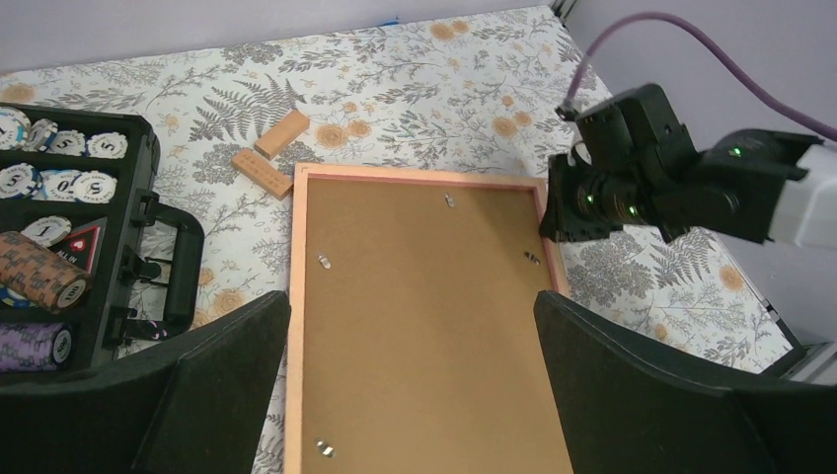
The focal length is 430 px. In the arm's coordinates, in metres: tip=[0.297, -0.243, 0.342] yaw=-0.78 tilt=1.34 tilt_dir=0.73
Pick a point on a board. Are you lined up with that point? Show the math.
Board: at (419, 392)
Spot straight below the gripper: (337, 395)
Offset right in the image ~ 0.086 m
Offset up in the image ~ 0.006 m
Image right, in the arm's axes = (cos(yaw), sin(yaw)) = (cos(-0.78), sin(-0.78)) = (0.711, -0.703)
Image up, in the arm's axes = (-sin(yaw), cos(yaw)) = (0.703, 0.711)
Move = offset right * image right + offset up * image up = 0.086 * (0.711, -0.703) + 0.006 * (0.703, 0.711) = (0.065, -0.056) m
Target = tip + move = (0.297, -0.243) + (0.065, -0.056) = (0.362, -0.299) m
Length of the move = sqrt(0.065**2 + (-0.056)**2) = 0.086 m
Lined up (within 0.02 m)? 0.086 >= 0.02, so no
